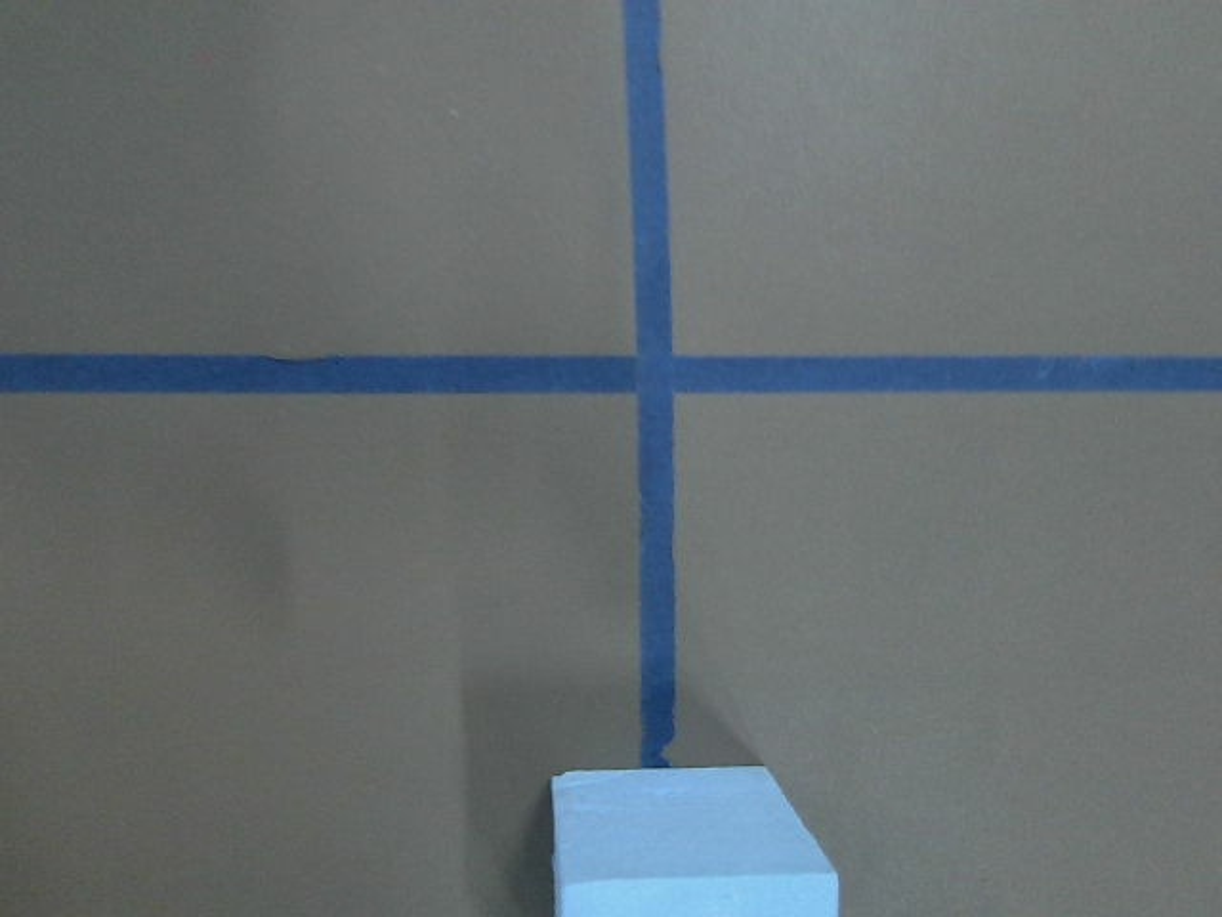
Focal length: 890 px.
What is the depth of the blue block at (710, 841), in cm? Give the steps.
Actual span ~ 5.7 cm
Opposite edges: (556, 841), (816, 841)
Span in pixels = 816 - 556 = 260 px
Depth = focal length * actual span / span in pixels = 890 * 5.7 / 260 = 19.5 cm
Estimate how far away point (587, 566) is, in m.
0.240
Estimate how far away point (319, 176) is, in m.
0.229
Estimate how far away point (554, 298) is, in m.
0.236
